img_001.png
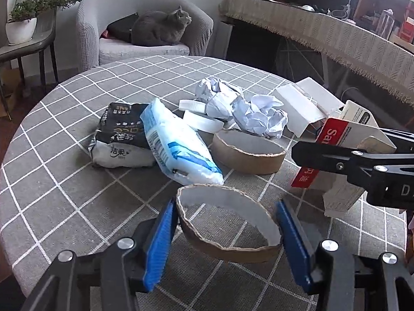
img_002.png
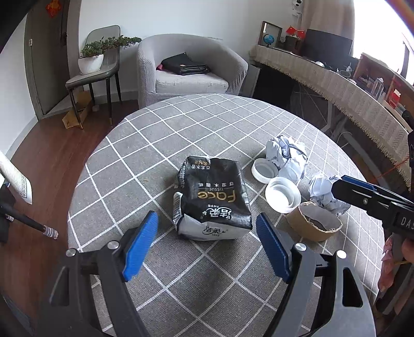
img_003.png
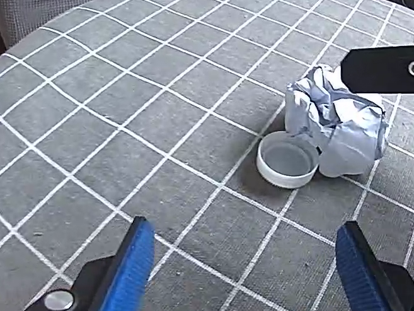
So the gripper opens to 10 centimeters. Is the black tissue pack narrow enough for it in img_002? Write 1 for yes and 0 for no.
1
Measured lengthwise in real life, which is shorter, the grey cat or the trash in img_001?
The trash.
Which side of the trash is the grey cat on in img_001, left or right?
Left.
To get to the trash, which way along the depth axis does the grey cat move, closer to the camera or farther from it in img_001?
Closer.
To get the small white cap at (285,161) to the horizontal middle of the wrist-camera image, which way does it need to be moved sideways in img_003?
Left.
